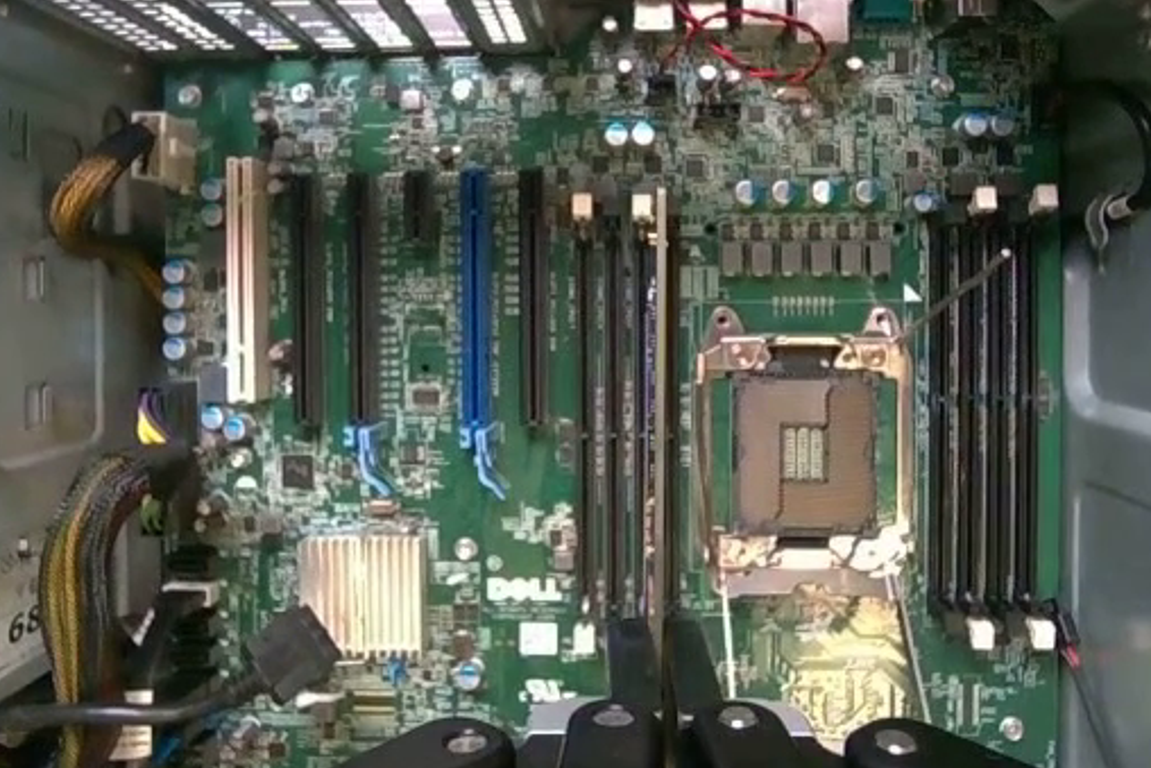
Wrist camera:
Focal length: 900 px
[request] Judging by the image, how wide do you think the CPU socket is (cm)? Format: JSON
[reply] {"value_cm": 7.7}
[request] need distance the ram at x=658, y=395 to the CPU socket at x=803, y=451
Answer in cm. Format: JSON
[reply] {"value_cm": 5.5}
